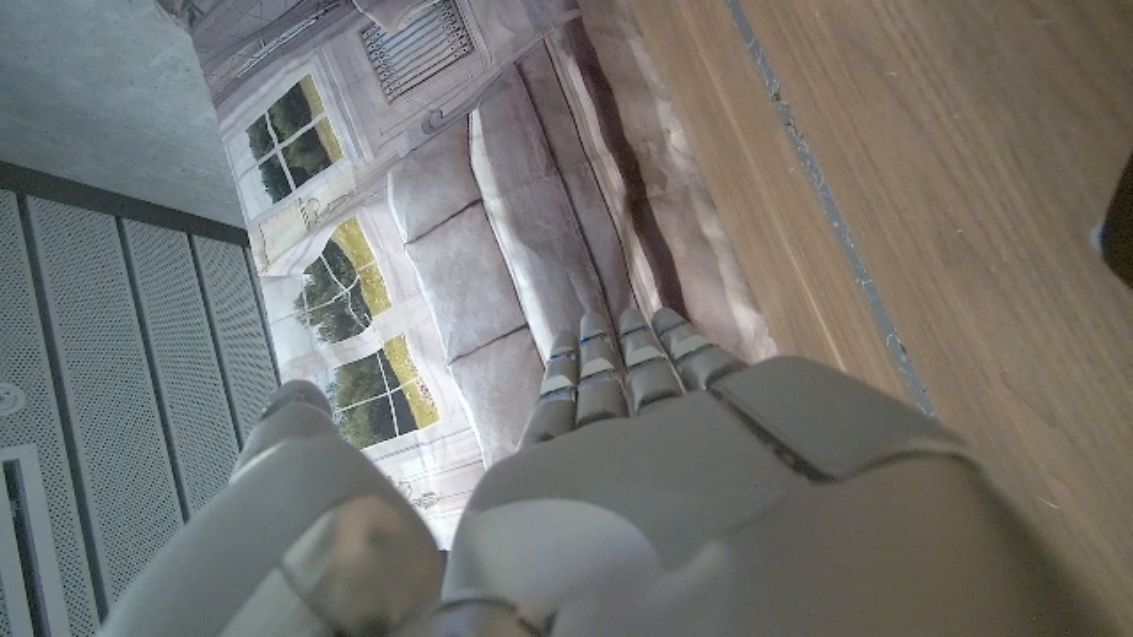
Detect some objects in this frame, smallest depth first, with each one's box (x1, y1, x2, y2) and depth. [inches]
printed fabric backdrop: [159, 0, 774, 547]; 24.0 in
grey perforated metal panel: [28, 198, 182, 602]; 42.0 in
grey perforated metal panel: [122, 221, 237, 511]; 49.7 in
grey perforated metal panel: [191, 237, 278, 437]; 56.4 in

